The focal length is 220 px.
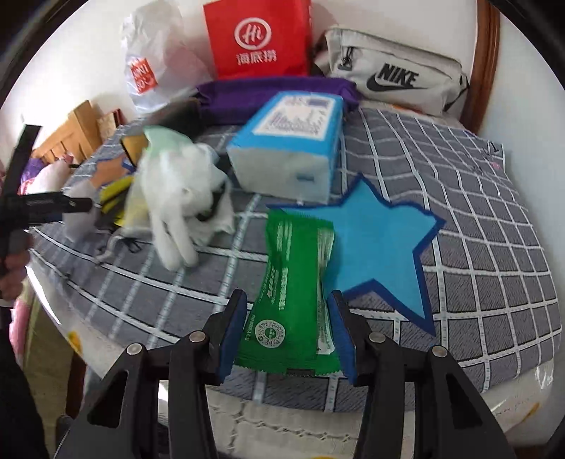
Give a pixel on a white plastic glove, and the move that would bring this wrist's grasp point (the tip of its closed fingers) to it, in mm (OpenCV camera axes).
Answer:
[180, 197], offset (-84, -70, 23)

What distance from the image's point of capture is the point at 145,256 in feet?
0.57

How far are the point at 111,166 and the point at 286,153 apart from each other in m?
0.36

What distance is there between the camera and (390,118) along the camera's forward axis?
0.31 m

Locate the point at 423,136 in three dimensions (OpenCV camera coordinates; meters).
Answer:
(0.233, -0.178, 0.288)

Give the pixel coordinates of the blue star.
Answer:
(381,240)

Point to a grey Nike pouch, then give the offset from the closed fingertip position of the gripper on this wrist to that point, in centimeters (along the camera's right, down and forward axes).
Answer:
(395, 73), offset (22.5, -38.6, 18.4)

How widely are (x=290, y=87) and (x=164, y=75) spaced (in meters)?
0.31

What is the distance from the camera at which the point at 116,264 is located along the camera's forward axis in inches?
6.66

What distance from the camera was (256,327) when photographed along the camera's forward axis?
0.11 metres

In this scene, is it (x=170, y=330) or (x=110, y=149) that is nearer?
(x=170, y=330)

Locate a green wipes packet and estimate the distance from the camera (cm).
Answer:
[292,300], 12.1 cm

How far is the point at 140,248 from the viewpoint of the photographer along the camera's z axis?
180 mm

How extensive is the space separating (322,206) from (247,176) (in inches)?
2.92

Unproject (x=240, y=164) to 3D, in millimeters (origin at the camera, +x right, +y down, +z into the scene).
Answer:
(-41, -68, 182)

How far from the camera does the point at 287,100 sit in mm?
222

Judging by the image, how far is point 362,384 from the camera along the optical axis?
0.06 m

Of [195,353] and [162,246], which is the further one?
[162,246]

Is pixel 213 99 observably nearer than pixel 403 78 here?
No

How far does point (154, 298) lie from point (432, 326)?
21.6cm

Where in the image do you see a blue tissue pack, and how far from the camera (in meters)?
(290, 141), 0.165 meters

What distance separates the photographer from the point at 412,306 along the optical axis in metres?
0.13
